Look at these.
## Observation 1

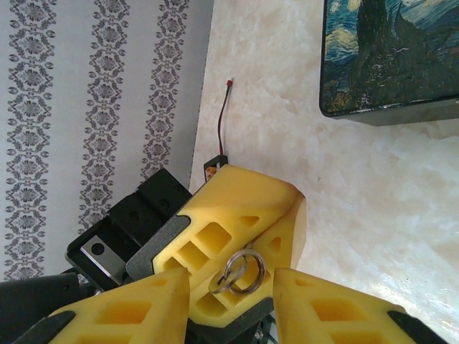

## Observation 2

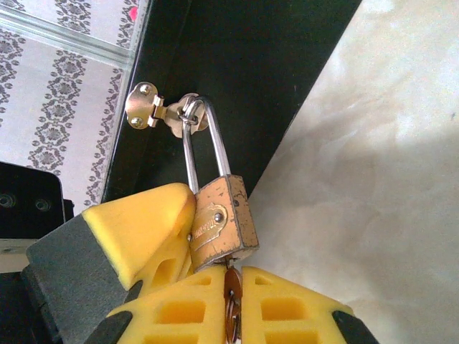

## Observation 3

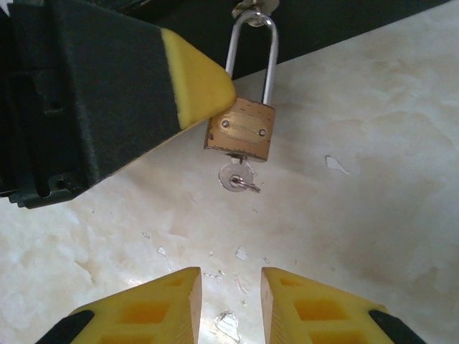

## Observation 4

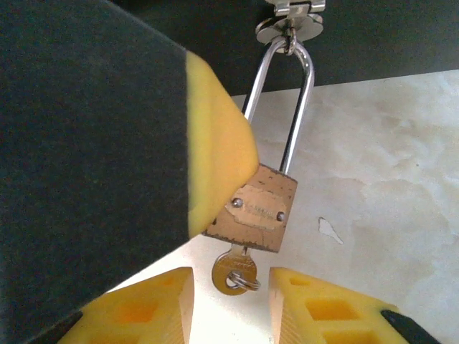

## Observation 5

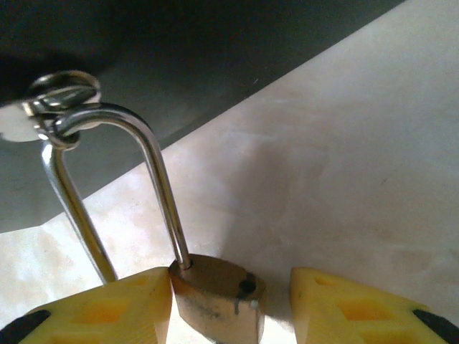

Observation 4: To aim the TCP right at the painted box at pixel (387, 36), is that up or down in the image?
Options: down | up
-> up
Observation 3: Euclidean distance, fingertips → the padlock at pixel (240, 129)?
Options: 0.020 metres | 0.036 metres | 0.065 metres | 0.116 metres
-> 0.065 metres
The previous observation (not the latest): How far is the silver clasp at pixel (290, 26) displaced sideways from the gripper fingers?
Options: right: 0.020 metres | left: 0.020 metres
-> right: 0.020 metres
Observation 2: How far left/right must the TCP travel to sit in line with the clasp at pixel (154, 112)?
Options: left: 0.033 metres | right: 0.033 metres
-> left: 0.033 metres
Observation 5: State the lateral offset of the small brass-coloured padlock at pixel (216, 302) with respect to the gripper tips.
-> left: 0.004 metres
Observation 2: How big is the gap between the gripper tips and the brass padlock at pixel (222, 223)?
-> 0.021 metres
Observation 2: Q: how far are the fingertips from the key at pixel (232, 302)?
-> 0.011 metres
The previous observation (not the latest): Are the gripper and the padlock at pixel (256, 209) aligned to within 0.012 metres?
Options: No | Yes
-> No
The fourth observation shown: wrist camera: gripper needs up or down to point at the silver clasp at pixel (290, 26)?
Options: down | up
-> up
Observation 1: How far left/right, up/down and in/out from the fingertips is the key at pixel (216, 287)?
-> left: 0.005 metres, then down: 0.011 metres, then forward: 0.008 metres
